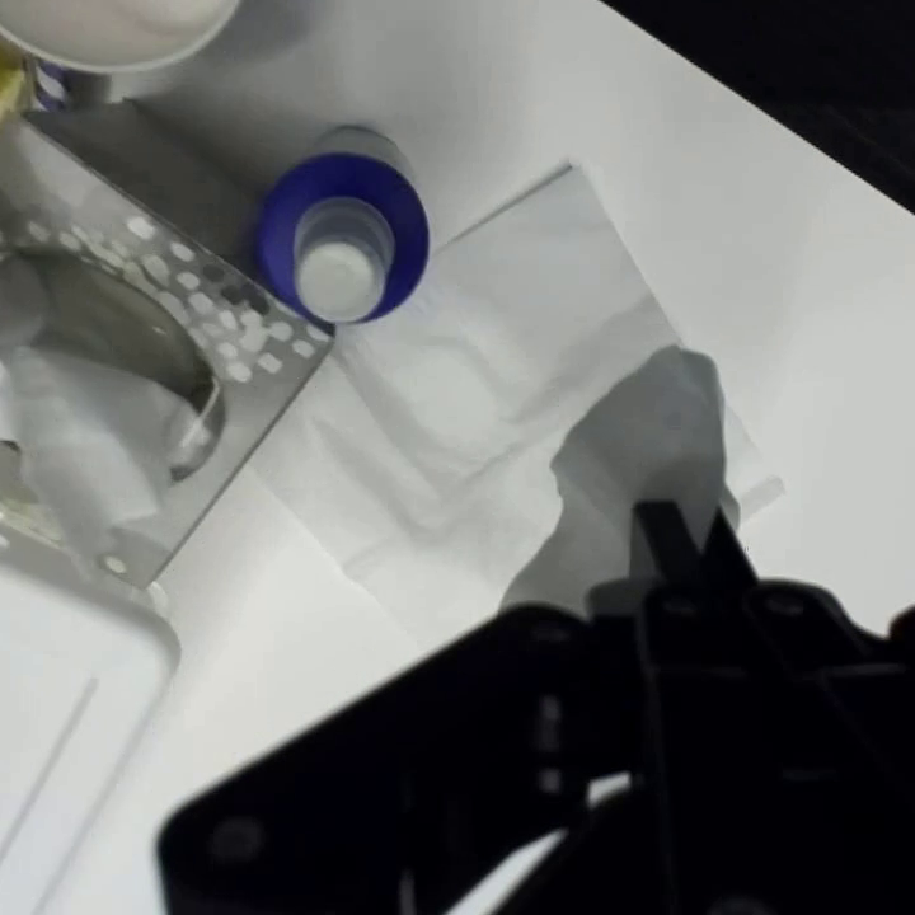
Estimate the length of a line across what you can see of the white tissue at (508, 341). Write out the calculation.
Real span ≈ 21.2 cm
Endpoints: (348, 573), (600, 210)
Span in the image = sqrt((600 - 348)^2 + (573 - 210)^2) = 442 px
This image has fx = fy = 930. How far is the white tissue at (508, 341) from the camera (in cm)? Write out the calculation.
Depth = focal length * real span / span in the image = 930 * 21.2 / 442 = 44.6 cm
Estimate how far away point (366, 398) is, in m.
0.432
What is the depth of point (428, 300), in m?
0.421
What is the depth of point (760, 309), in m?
0.450
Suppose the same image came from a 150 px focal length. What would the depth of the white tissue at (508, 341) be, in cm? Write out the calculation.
Depth = focal length * real span / span in the image = 150 * 21.2 / 442 = 7.2 cm
